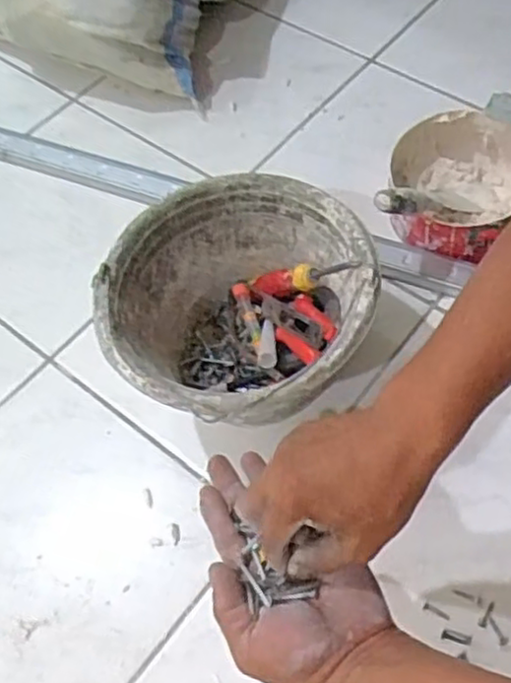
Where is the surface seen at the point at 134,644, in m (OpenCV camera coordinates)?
(-0.101, 0.256, 0.611)

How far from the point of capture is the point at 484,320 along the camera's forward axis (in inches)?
14.82

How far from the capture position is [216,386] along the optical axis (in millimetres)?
677

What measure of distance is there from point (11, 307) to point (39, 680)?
0.389 metres

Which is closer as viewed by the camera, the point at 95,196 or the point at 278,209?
the point at 278,209

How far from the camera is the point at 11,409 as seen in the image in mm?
742

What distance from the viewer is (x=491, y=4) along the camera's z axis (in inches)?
37.53

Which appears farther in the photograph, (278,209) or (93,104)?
(93,104)

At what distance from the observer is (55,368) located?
2.488ft

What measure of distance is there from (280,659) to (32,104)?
0.793m

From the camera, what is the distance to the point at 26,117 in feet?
3.075

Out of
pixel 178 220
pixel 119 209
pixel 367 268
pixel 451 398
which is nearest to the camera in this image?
pixel 451 398

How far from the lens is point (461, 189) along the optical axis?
2.567ft

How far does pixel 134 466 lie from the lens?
0.686m

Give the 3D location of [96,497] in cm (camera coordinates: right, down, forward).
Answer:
(-14.7, 14.7, 68.2)

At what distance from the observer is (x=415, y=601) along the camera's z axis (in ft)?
1.924

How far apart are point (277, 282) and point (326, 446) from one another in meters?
0.300

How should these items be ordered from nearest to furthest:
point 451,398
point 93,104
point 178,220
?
point 451,398 → point 178,220 → point 93,104

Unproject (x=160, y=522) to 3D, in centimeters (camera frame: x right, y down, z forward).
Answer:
(-8.5, 16.7, 65.9)

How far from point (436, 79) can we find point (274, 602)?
0.722 metres

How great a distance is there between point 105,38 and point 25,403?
0.448 meters

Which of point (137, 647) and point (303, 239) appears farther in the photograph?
point (303, 239)

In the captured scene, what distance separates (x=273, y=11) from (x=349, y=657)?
87.6cm
